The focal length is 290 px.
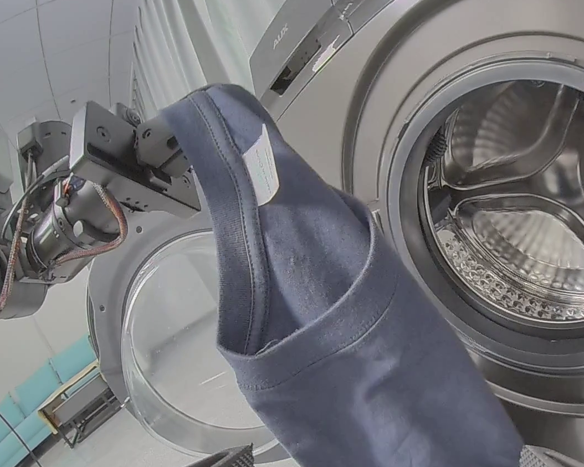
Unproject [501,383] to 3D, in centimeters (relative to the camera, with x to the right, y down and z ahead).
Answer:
(26.8, 19.0, 27.3)

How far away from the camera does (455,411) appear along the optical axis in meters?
0.13

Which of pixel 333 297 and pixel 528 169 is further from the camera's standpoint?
pixel 528 169

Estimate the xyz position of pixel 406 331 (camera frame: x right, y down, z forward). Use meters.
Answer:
(0.057, 0.049, 0.132)

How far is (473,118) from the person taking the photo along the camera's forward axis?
18.81 inches

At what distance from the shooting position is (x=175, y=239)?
0.38 m

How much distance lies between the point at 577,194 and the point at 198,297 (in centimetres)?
60.4

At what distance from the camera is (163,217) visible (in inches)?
14.83

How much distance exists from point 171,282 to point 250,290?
0.890ft

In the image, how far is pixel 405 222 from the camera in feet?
1.11

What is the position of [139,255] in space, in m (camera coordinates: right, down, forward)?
(-0.202, 0.021, 0.380)

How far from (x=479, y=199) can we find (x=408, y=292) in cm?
50.0

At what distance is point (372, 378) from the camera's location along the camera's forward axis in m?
0.13

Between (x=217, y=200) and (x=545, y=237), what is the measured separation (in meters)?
0.56

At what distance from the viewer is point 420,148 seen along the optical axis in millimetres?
294

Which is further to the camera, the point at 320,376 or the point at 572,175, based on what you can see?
the point at 572,175

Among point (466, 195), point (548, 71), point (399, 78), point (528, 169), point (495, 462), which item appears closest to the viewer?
point (495, 462)

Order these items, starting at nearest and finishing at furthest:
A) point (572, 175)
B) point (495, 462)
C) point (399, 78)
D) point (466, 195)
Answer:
point (495, 462)
point (399, 78)
point (572, 175)
point (466, 195)

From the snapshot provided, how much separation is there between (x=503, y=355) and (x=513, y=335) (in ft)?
0.12

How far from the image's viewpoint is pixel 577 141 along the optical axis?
1.006 feet

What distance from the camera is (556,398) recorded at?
0.662 ft

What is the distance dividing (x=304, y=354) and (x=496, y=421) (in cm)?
13.8

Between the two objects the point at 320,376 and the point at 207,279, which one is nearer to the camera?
the point at 320,376
